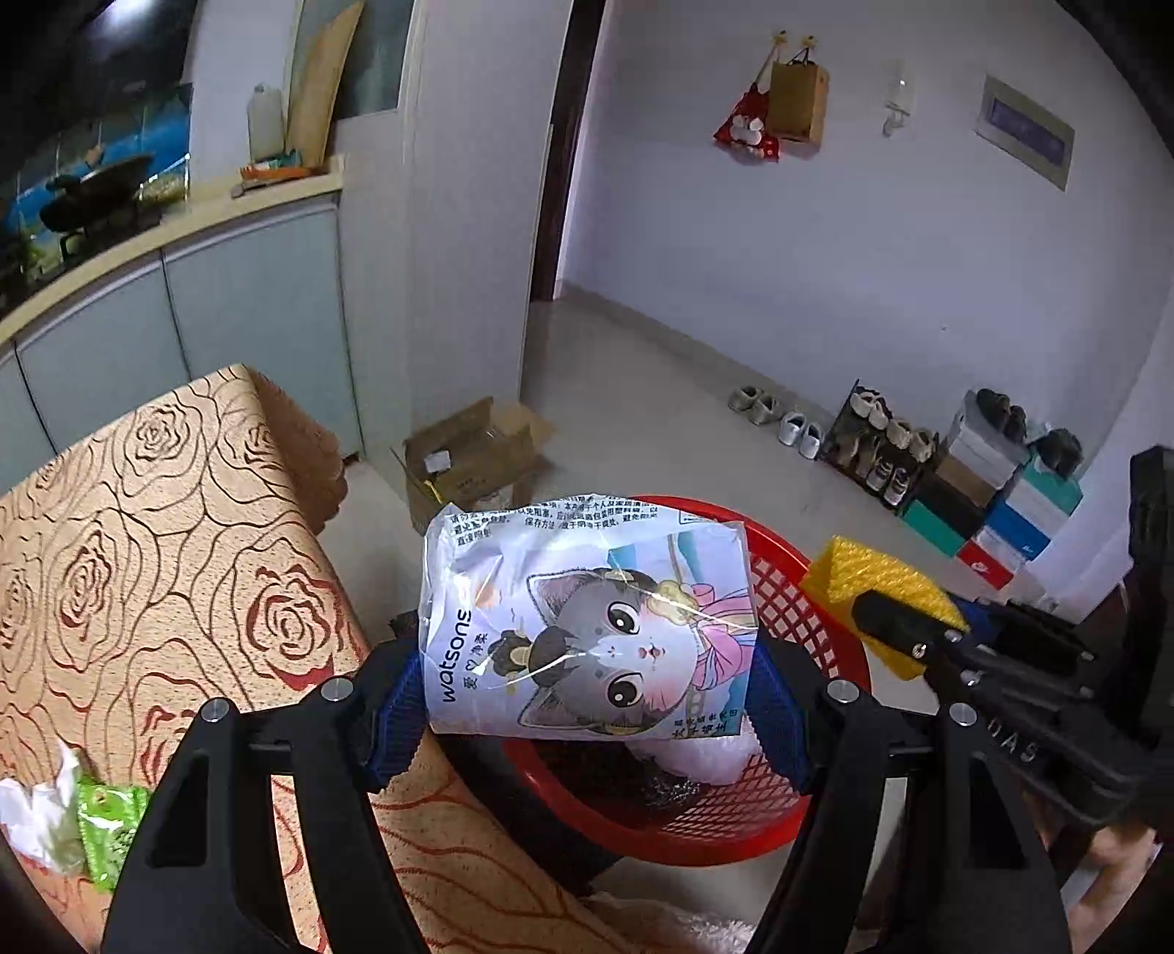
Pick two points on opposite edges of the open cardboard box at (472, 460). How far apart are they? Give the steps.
Actual size ≈ 32.4 cm
Opposite edges: (406, 479), (548, 439)
Size in pixels = √((548 - 406)² + (479 - 439)²) = 148 px
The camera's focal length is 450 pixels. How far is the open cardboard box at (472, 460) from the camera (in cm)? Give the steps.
Distance from the camera = focal length · actual size / size in pixels = 450 · 32.4 / 148 = 98.5 cm
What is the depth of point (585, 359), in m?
1.757
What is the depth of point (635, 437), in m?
1.435
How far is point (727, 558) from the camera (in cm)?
9.6
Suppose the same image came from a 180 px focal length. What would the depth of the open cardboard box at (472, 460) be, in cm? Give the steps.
Distance from the camera = focal length · actual size / size in pixels = 180 · 32.4 / 148 = 39.4 cm
